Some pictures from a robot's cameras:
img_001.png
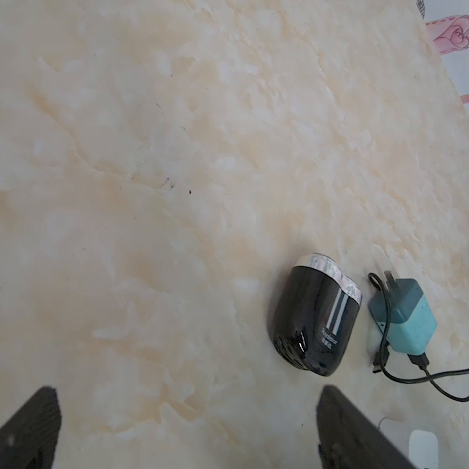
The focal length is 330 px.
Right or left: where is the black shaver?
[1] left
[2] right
[2]
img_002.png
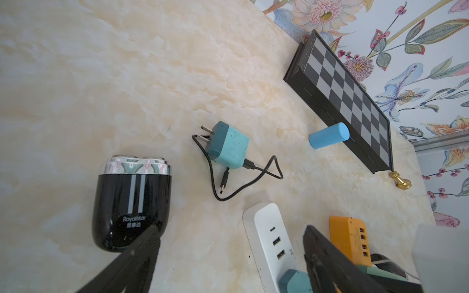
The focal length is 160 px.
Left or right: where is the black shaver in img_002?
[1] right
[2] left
[2]
